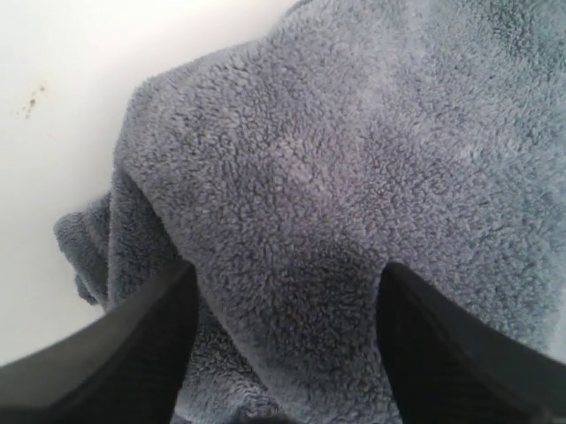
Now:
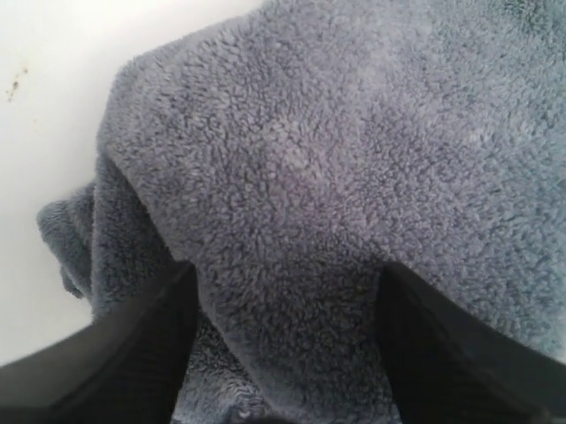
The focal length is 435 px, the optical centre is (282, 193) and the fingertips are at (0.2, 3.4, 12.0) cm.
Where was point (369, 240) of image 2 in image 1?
[368, 248]
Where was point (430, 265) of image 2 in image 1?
[425, 271]
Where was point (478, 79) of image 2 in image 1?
[468, 99]
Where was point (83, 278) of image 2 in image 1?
[98, 286]
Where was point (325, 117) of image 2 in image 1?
[327, 135]
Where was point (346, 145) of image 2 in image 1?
[346, 160]
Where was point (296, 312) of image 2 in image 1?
[301, 315]
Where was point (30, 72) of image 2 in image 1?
[47, 90]
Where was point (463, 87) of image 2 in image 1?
[455, 107]
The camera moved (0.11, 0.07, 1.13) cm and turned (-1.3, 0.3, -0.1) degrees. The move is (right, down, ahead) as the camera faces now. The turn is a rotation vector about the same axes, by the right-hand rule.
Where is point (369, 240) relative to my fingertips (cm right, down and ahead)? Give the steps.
Match in image 1: (368, 248)
Lens distortion: small
With the camera's turn undone = (368, 248) rotated by (1.3, -0.3, 0.1) degrees = (365, 238)
Disparity in x = 365 - 369 = -4 px, too small to triangulate
Depth: about 12.9 cm
Right of the camera = (x - centre x) * depth / focal length = (369 - 282) * 12.9 / 435 = 2.6 cm
Down from the camera = (y - centre y) * depth / focal length = (240 - 193) * 12.9 / 435 = 1.4 cm
Offset = (right, down, depth) - fingertips = (2.6, 1.4, 12.9) - (0.2, 3.4, 12.0) = (2.4, -2.0, 0.9) cm
Would closing now pinch that exact spot? maybe
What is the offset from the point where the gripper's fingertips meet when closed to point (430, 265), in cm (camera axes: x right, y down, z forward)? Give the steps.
Match in image 1: (425, 271)
Lens distortion: small
With the camera's turn undone = (425, 271) rotated by (1.3, -0.3, 0.1) degrees = (422, 261)
Disparity in x = 422 - 430 = -8 px, too small to triangulate
Depth: about 12.7 cm
Right of the camera = (x - centre x) * depth / focal length = (430 - 282) * 12.7 / 435 = 4.3 cm
Down from the camera = (y - centre y) * depth / focal length = (265 - 193) * 12.7 / 435 = 2.1 cm
Offset = (right, down, depth) - fingertips = (4.3, 2.1, 12.7) - (0.2, 3.4, 12.0) = (4.1, -1.3, 0.7) cm
Would closing now pinch that exact spot? maybe
